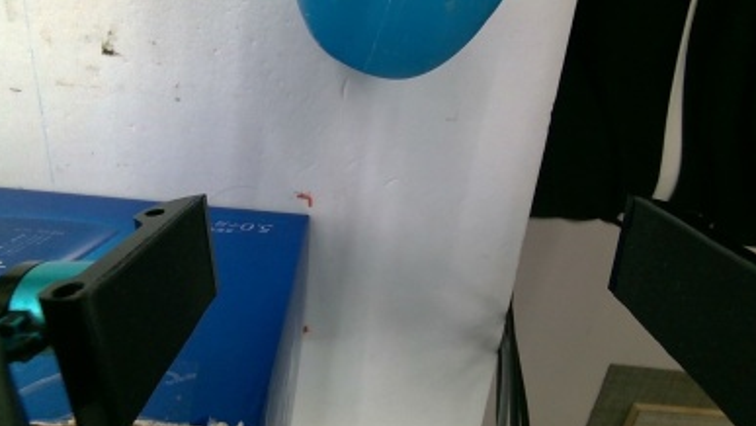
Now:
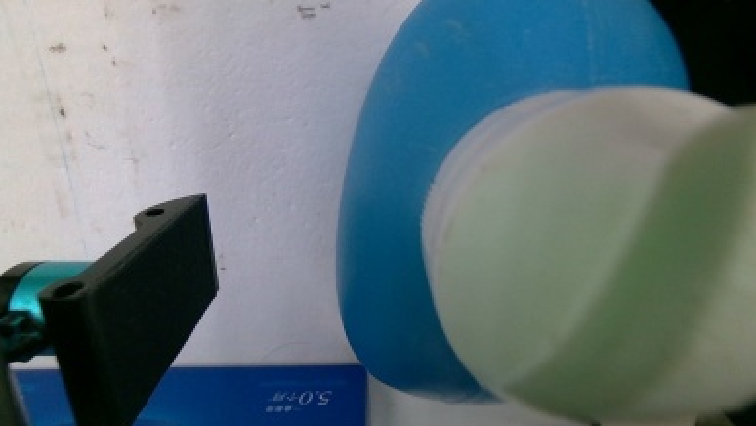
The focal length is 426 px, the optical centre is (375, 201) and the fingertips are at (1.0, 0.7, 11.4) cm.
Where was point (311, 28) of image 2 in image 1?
out of view
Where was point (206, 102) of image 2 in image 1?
out of view
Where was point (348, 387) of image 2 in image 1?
[289, 226]
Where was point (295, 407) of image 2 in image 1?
[237, 231]
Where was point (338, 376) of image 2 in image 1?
[281, 217]
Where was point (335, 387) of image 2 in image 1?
[276, 223]
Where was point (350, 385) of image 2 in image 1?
[291, 225]
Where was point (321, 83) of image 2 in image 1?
out of view
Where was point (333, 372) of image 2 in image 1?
[275, 215]
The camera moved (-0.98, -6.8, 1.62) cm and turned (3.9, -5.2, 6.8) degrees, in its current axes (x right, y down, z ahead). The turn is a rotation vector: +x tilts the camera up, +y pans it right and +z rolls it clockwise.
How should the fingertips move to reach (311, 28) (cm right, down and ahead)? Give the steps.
In image 1: out of view, so can't triangulate
Estimated depth ≈ 21.2 cm
Right of the camera = (x − centre x) × depth / focal length = (311 − 375) × 21.2 / 426 = -3.2 cm
Down from the camera = (y − centre y) × depth / focal length = (28 − 201) × 21.2 / 426 = -8.6 cm
Offset = (right, down, depth) − fingertips = (-3.2, -8.6, 21.2) − (1.0, 0.7, 11.4) = (-4.2, -9.3, 9.8) cm
Between the fingers? no
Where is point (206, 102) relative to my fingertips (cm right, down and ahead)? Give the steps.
In image 1: out of view, so can't triangulate
Estimated depth ≈ 22.0 cm
Right of the camera = (x − centre x) × depth / focal length = (206 − 375) × 22.0 / 426 = -8.7 cm
Down from the camera = (y − centre y) × depth / focal length = (102 − 201) × 22.0 / 426 = -5.1 cm
Offset = (right, down, depth) − fingertips = (-8.7, -5.1, 22.0) − (1.0, 0.7, 11.4) = (-9.7, -5.8, 10.6) cm
Between the fingers? no
